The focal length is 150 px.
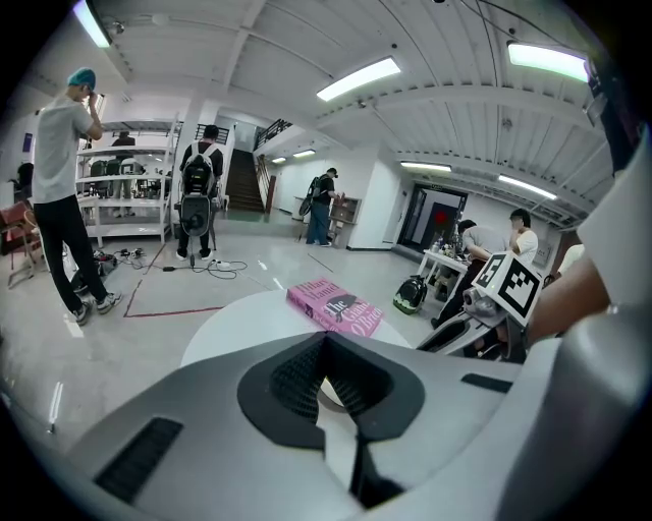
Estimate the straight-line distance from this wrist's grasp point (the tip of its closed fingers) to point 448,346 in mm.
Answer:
158

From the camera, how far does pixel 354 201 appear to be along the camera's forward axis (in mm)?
3607

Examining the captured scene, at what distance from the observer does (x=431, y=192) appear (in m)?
5.206

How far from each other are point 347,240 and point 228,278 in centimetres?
294.9

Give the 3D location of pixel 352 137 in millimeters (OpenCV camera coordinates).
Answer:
(743, -3037, 3253)

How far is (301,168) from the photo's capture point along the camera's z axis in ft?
16.451

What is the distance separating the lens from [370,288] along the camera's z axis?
7.107ft

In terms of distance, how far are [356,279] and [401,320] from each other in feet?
3.075

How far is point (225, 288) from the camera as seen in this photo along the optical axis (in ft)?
4.455

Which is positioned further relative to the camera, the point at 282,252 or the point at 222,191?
the point at 222,191

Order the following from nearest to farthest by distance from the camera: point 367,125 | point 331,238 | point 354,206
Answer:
point 367,125
point 354,206
point 331,238

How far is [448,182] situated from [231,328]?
17.986 ft

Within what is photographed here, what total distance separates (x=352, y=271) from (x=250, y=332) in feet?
7.998

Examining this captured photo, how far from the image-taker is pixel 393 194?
162.39 inches

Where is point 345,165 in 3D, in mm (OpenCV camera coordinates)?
(602, -2507, 3751)

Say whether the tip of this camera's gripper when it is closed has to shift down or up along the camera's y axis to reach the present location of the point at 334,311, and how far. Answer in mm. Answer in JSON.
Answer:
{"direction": "down", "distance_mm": 83}

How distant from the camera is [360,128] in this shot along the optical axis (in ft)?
9.006

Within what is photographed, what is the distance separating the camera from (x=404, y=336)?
134.1cm

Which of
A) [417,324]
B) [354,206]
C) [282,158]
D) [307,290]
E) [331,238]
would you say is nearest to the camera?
[307,290]

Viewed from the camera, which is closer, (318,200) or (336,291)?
(336,291)

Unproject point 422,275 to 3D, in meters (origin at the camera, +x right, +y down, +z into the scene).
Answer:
(2.450, 0.433, 3.414)

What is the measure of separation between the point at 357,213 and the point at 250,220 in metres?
2.527

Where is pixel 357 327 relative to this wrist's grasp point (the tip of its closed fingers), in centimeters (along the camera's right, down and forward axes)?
(7.1, 11.1, 22.9)

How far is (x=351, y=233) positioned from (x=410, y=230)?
3.058 m

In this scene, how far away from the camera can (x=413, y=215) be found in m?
5.084

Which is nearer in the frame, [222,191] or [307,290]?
[307,290]

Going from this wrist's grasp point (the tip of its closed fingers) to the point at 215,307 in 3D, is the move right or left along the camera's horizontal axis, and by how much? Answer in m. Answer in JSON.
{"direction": "left", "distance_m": 0.913}
